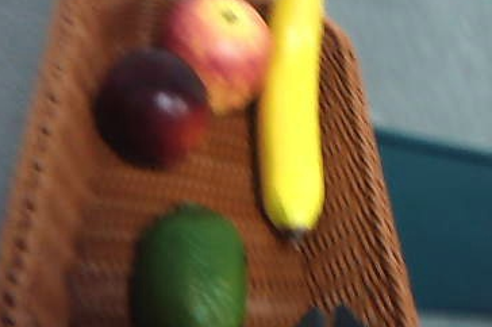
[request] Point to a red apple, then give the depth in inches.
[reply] (216, 46), 14.3 inches
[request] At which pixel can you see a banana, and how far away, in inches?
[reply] (292, 111), 15.3 inches
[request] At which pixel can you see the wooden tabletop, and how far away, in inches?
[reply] not in frame
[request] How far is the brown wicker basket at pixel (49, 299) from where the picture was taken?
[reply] 10.7 inches
